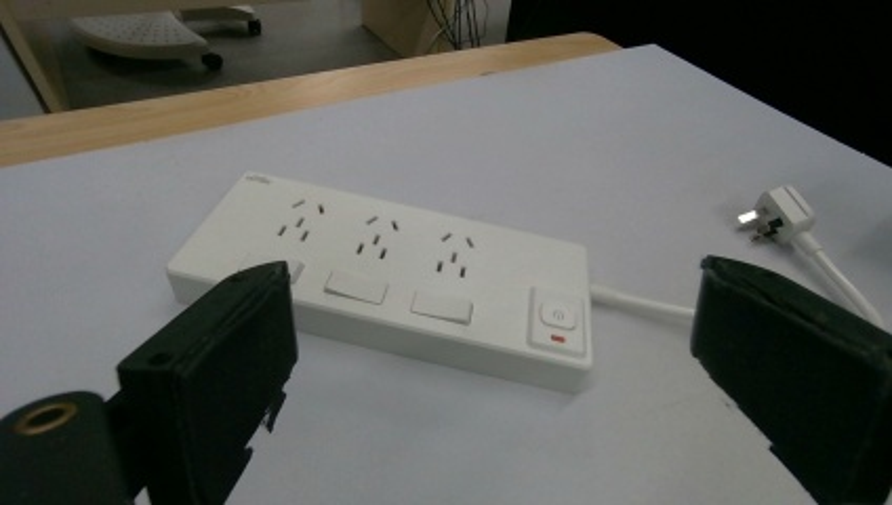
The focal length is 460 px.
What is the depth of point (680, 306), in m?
0.284
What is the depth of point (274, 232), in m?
0.246
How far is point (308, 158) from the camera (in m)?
0.334
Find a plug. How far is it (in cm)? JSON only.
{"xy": [785, 211], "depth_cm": 32.0}
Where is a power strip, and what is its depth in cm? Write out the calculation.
Pixel: (400, 285)
Opposite edges: (194, 232), (592, 323)
Apparent size = sqrt((592 - 194)^2 + (323 - 232)^2) = 408 px
Physical size: about 21.3 cm
Depth = focal length * physical size / apparent size = 460 * 21.3 / 408 = 24.0 cm
